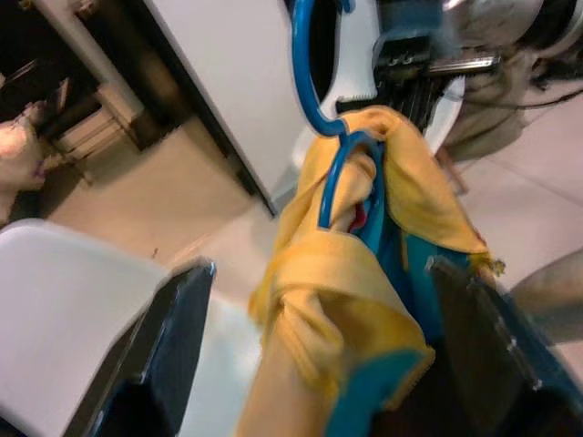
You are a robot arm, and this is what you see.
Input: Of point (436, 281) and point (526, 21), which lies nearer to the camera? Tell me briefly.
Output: The nearer one is point (436, 281).
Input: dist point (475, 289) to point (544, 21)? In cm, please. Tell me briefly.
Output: It comes to 33.5cm.
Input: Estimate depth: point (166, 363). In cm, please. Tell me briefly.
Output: The camera is 7.3cm from point (166, 363).
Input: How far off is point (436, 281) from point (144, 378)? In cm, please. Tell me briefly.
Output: They're about 8.1cm apart.
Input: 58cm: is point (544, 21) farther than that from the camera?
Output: No.
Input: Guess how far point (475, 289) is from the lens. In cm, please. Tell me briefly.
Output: 8.5cm or so.
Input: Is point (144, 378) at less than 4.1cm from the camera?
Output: No.
